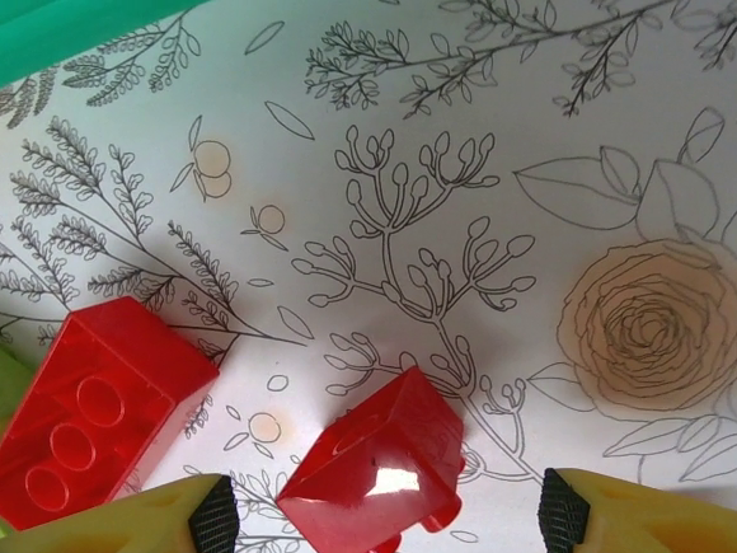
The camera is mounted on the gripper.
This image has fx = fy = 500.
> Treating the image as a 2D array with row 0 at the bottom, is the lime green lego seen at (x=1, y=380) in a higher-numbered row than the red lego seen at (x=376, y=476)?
yes
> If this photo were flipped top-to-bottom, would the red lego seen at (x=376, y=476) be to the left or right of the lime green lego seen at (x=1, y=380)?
right
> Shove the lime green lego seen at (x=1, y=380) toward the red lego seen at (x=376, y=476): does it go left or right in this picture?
right
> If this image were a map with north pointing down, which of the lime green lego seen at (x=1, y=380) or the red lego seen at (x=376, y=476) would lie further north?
the red lego
